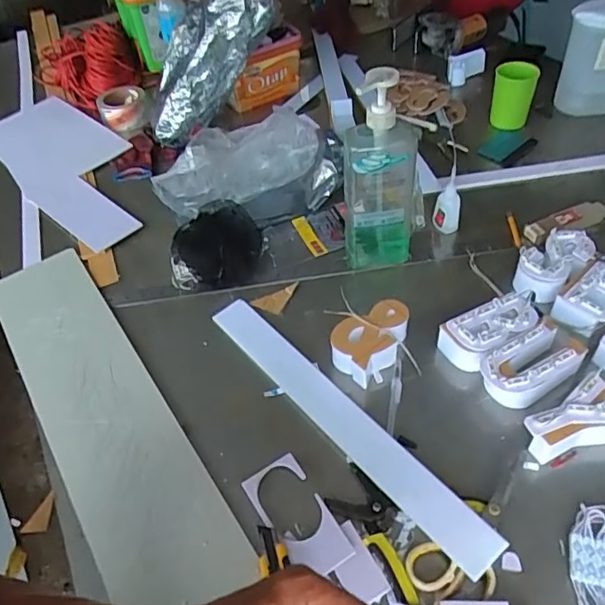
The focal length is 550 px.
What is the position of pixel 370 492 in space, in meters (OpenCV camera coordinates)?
(0.072, 0.202, 0.588)

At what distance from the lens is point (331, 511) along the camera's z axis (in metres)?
0.574

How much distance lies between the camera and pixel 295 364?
27.82 inches

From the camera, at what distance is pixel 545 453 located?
1.959 ft

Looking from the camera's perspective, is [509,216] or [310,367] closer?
[310,367]

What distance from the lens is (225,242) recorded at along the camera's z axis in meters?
0.800

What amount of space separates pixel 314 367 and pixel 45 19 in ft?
4.168

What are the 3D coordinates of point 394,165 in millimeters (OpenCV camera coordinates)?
(116, -172, 686)

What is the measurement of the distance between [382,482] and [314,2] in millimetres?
1396

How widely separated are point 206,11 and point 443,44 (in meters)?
0.584

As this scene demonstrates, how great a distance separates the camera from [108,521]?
574mm

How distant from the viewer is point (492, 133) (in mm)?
1057

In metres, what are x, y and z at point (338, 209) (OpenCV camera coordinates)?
(0.061, -0.154, 0.908)

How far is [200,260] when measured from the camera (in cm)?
79.3

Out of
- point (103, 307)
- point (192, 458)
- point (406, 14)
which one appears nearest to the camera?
point (192, 458)

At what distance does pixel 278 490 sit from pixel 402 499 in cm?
13.2

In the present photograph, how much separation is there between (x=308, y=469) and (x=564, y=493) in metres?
0.296

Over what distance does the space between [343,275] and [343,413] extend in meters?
0.225

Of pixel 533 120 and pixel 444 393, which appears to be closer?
pixel 444 393

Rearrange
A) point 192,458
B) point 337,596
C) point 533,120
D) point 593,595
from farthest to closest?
point 533,120 > point 192,458 > point 593,595 > point 337,596

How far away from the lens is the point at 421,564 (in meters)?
0.544

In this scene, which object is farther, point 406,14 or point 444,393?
point 406,14

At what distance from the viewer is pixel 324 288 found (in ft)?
2.601
